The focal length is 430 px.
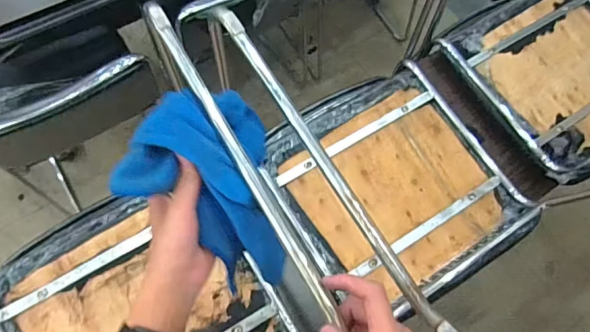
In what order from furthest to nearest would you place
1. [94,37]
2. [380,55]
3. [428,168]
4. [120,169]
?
[380,55], [94,37], [428,168], [120,169]

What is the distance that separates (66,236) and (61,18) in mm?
834

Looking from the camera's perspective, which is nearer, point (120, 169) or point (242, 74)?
point (120, 169)

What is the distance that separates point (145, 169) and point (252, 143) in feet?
0.375

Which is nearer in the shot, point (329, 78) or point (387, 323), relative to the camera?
point (387, 323)

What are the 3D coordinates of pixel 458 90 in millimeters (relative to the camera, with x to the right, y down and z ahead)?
(384, -177, 1002)

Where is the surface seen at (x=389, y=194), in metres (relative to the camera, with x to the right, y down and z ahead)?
(0.185, 0.056, 0.839)

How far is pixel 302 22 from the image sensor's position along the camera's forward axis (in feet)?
6.171

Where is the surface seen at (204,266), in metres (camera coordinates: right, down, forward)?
(-0.092, 0.103, 0.444)

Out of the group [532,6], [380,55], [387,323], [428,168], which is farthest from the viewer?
[380,55]

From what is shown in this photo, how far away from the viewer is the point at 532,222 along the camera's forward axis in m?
0.816

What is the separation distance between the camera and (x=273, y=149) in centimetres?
85.2

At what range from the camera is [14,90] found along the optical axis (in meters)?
1.291

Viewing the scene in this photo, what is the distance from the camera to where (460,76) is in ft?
3.242

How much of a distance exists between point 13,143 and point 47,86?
1.166ft

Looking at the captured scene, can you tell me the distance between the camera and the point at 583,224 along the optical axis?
168.4 cm

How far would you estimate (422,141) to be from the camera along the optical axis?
0.895m

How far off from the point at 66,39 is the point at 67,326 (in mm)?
967

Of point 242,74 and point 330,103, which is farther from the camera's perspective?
point 242,74

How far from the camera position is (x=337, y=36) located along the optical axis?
6.536 feet

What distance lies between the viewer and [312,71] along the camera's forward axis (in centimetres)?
191.5

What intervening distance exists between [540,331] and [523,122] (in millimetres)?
948

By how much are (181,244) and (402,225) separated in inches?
20.42
